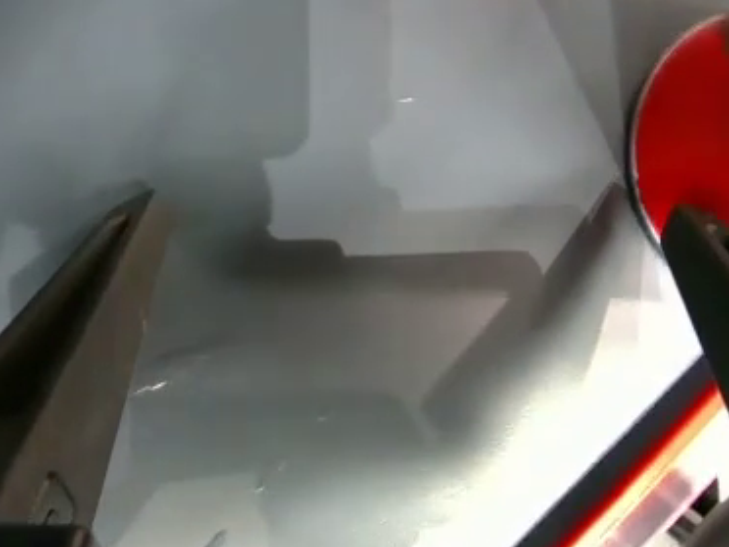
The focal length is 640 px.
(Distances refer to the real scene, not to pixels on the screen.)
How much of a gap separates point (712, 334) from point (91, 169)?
0.111m

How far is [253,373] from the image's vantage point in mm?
123

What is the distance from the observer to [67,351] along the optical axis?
8.6 cm

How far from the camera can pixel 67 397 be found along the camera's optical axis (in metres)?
0.084

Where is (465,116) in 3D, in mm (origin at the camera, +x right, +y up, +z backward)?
(19, 30, -124)

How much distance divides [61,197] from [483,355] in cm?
8.6

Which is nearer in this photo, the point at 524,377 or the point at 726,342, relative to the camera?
the point at 726,342

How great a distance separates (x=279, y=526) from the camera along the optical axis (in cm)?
12.7

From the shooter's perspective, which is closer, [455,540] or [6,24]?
[6,24]

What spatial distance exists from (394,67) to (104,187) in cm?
5.7

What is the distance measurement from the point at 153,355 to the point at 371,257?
0.145 feet

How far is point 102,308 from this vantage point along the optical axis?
9.4cm

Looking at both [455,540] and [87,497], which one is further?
[455,540]

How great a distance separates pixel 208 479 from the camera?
0.404ft

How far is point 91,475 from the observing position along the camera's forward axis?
9.2 centimetres

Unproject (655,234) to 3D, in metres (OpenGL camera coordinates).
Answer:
(0.063, 0.008, -0.139)

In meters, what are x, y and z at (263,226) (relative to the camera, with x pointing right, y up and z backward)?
(-0.019, 0.009, -0.119)

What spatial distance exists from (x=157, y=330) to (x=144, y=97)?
0.138 ft

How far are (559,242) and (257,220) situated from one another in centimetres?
6.3

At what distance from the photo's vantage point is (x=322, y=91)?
11.9 cm

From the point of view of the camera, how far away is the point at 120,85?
0.114m
